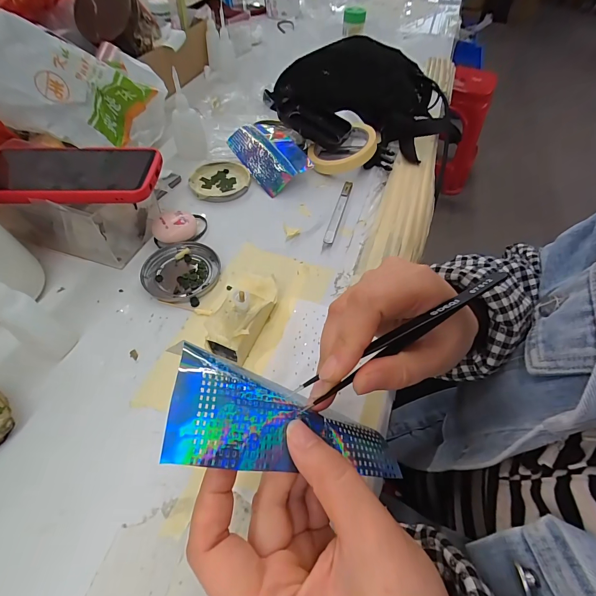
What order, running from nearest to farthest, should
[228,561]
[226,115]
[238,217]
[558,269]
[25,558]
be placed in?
[228,561]
[25,558]
[558,269]
[238,217]
[226,115]

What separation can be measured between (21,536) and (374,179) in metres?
0.506

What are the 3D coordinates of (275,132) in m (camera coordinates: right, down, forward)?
(-0.033, -0.242, 0.474)

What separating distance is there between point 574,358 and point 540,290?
119 millimetres

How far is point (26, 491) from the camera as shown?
0.745ft

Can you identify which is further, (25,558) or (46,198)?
(46,198)

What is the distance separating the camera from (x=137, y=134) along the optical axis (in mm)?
447

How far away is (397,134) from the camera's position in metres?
0.503

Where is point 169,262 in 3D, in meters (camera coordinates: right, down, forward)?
(-0.141, -0.039, 0.357)

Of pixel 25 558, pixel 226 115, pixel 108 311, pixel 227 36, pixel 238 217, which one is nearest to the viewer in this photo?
pixel 25 558

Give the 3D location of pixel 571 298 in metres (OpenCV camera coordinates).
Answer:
(0.186, 0.000, 0.221)

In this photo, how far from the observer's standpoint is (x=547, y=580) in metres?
0.152

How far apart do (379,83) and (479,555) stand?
580 millimetres

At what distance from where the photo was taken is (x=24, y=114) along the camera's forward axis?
372 mm

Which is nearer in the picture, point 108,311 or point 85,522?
point 85,522

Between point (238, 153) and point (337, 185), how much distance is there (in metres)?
0.149

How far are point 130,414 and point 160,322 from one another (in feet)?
0.287

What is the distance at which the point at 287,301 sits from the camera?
0.329 meters

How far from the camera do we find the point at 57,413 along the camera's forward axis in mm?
257

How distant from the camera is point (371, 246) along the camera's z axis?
0.379 m

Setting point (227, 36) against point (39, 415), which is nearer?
point (39, 415)

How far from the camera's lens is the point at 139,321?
31.3cm

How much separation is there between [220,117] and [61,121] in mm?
251
